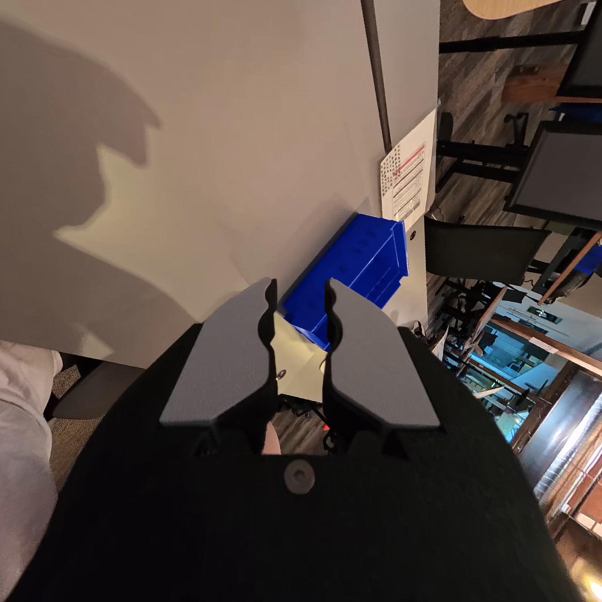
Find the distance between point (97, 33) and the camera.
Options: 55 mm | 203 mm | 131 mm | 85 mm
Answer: 203 mm
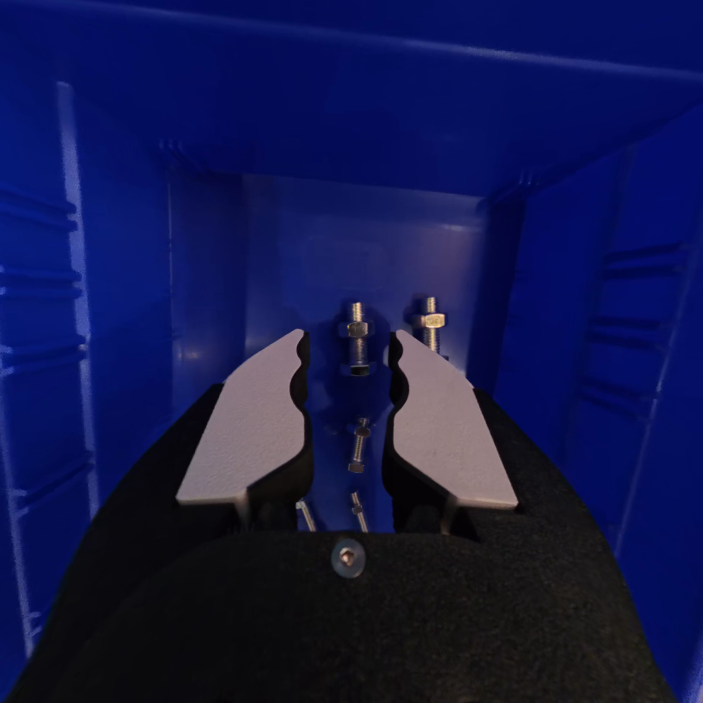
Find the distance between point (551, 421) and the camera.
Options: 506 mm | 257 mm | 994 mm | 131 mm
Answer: 131 mm
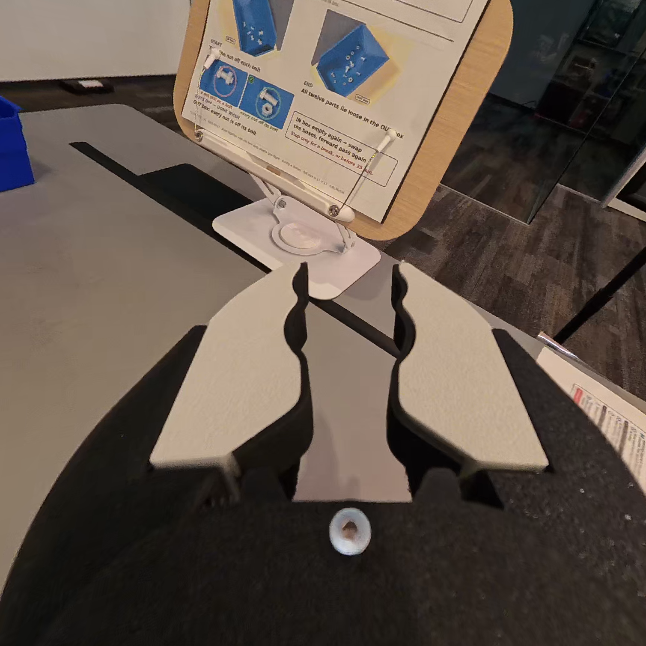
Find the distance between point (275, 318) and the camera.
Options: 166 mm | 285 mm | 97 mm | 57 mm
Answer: 97 mm
